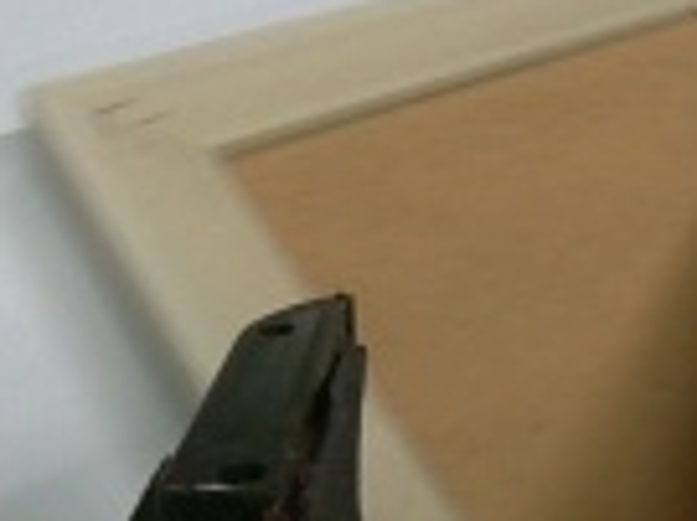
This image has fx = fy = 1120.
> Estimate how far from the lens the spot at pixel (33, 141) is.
21.9 cm
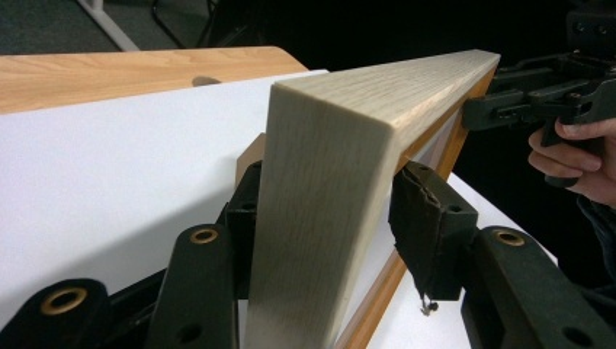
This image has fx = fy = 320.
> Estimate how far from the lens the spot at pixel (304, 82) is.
6.5 cm
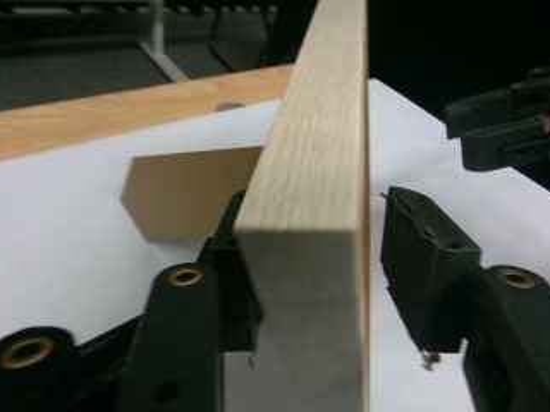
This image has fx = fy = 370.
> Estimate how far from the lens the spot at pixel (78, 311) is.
23.1 cm
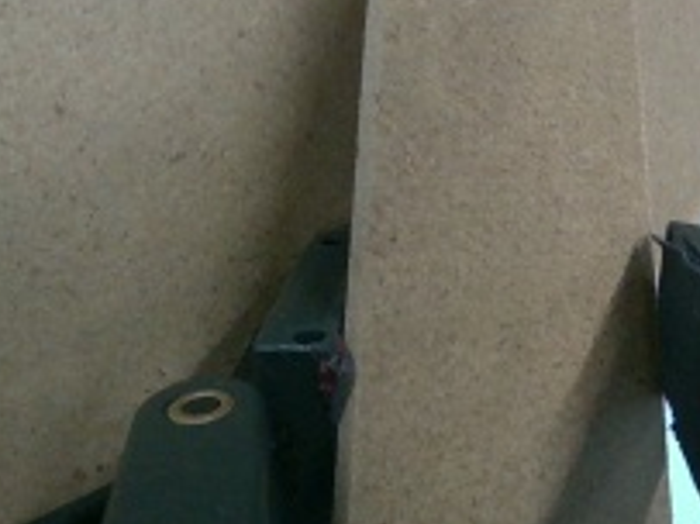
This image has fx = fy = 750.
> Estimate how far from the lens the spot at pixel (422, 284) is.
8.0 cm
